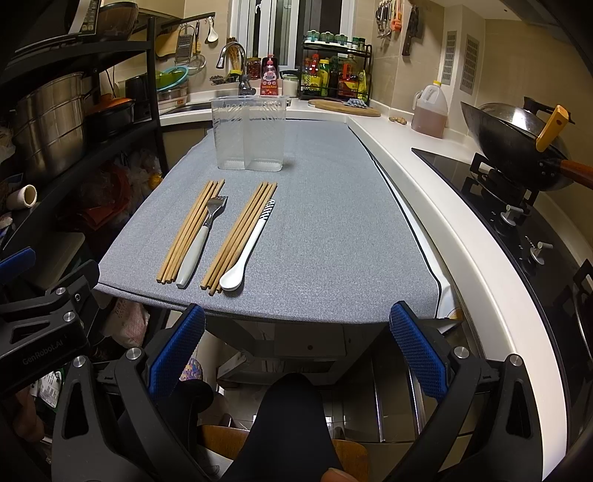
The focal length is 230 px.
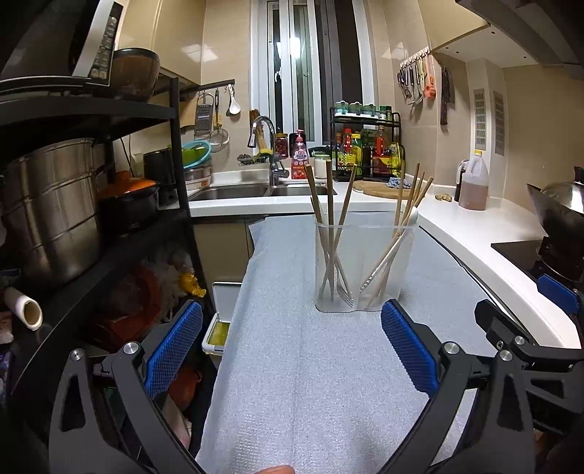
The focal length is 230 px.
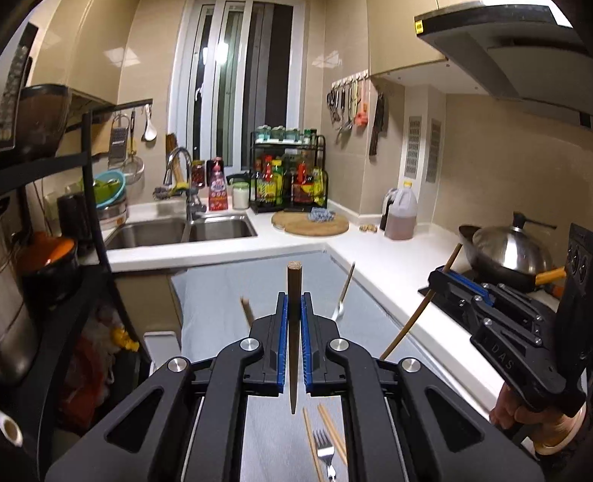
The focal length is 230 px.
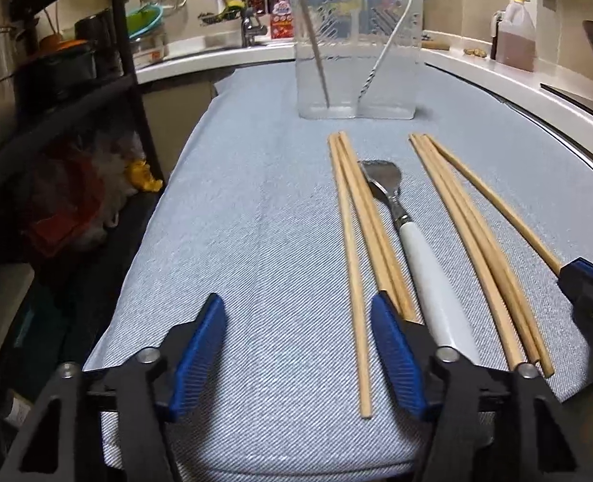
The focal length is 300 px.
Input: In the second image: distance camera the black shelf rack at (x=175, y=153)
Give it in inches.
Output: 26.3 in
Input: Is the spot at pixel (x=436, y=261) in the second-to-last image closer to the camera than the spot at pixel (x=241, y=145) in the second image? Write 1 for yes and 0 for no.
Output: 1
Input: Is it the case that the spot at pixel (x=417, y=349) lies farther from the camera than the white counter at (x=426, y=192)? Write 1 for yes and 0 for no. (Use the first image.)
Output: 0
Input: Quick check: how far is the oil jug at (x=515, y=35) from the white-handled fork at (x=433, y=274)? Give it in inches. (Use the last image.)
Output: 37.0 in
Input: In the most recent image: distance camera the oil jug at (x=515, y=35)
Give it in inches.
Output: 20.5 in
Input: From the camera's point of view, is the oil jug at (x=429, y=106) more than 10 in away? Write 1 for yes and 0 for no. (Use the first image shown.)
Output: 1
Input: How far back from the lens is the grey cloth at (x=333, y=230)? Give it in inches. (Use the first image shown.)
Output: 12.5 in
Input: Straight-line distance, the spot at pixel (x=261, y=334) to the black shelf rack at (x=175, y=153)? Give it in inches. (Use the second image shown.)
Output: 26.4 in
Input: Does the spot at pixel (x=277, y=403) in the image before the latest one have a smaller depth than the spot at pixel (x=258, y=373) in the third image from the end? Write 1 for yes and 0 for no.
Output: 0
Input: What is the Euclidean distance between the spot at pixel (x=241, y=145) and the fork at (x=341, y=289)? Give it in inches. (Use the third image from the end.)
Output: 45.6 in
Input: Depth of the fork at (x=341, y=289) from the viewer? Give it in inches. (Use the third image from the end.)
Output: 13.3 in
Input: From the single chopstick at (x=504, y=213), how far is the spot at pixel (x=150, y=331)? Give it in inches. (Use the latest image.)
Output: 9.1 in
